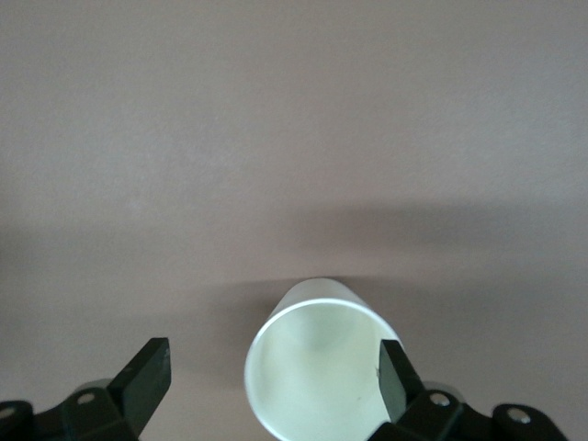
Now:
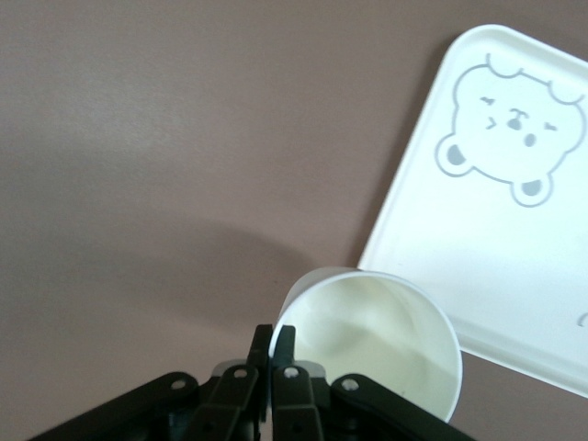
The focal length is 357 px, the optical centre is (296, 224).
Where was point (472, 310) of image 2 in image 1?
out of view
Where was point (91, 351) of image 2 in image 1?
[460, 345]
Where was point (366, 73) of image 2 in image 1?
out of view
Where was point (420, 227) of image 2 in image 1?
out of view
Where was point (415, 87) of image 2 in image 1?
out of view
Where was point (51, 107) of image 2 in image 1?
[357, 106]
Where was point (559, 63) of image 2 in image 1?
out of view
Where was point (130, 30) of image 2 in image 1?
out of view
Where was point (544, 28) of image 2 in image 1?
out of view
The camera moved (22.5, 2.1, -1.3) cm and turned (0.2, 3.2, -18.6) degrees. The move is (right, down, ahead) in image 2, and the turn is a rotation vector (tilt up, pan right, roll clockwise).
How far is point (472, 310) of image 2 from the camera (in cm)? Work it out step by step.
Same point in image 1: out of view, so can't triangulate
Estimated depth ≈ 27.0 cm
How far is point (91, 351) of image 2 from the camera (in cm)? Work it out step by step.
Same point in image 1: (460, 345)
Lens distortion: small
Corrected for the turn = (460, 345) rotated by (-0.2, -3.2, 18.6) degrees = (391, 386)
Shift in x = 391 − 91 = 300 px
Pixels from centre = 391 − 296 = 95 px
Depth = (focal length × move right − pixels from centre × move ahead) ÷ shift = (357 × 22.5 − 95 × (-1.3)) ÷ 300 = (8032.5 − (-123.5)) ÷ 300 = 8156 ÷ 300 = 27.2 cm
